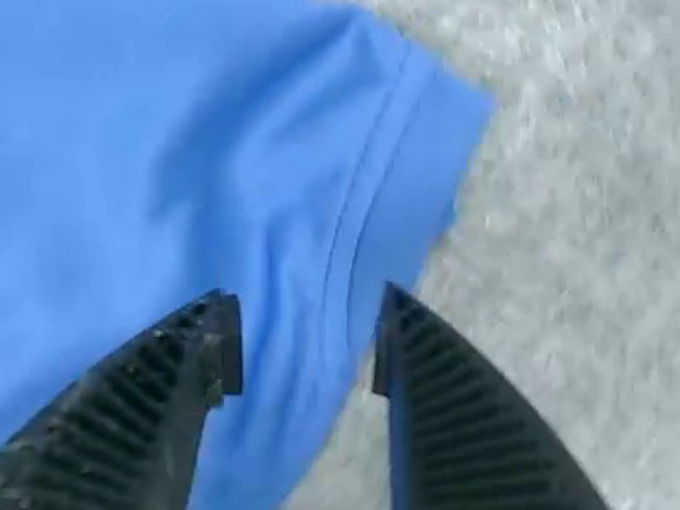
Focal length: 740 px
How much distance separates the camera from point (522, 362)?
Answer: approx. 21.7 centimeters
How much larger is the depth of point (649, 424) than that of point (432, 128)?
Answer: approx. 4.2 centimeters
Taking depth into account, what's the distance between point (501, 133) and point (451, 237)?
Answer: approx. 3.0 centimeters
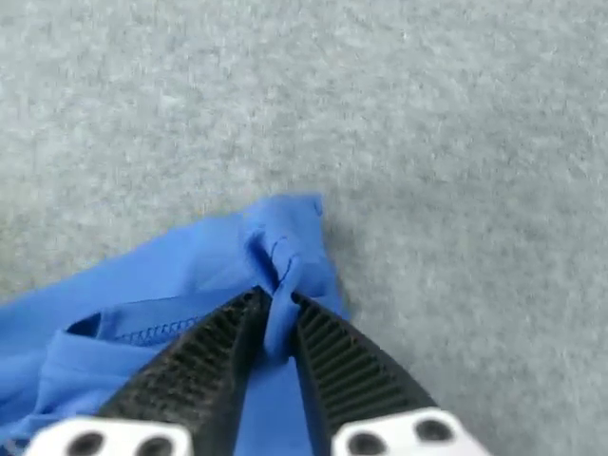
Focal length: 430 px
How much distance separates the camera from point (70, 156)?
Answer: approx. 28.7 centimeters
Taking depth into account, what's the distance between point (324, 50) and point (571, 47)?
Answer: approx. 16.6 centimeters
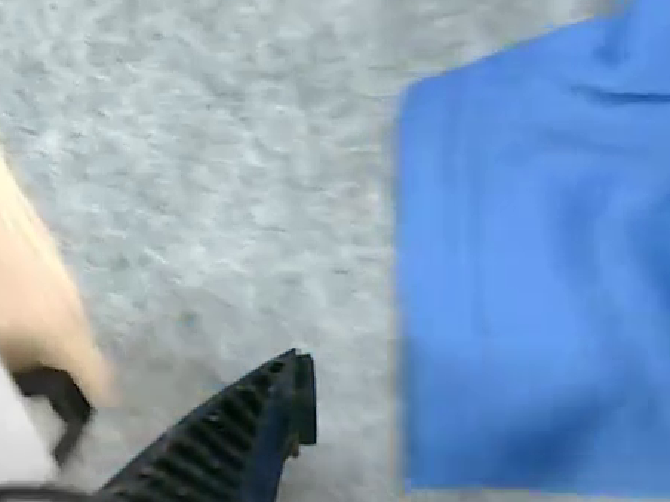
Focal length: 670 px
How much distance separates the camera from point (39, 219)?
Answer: approx. 15.1 centimeters
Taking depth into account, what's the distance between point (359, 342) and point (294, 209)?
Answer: approx. 3.5 centimeters
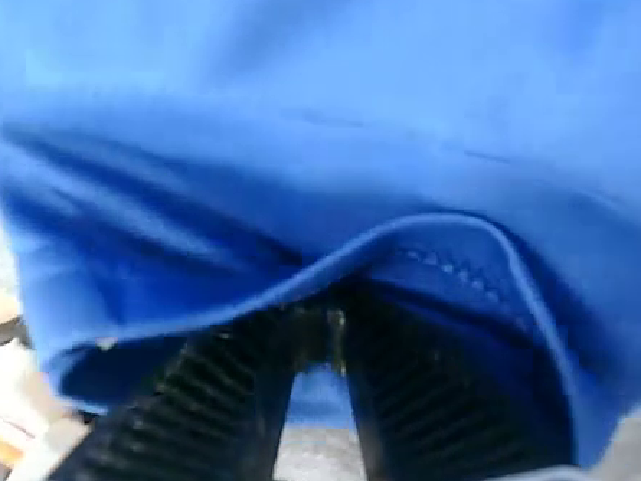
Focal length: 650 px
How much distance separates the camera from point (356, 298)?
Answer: approx. 11.6 centimeters
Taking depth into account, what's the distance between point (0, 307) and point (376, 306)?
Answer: approx. 13.6 centimeters
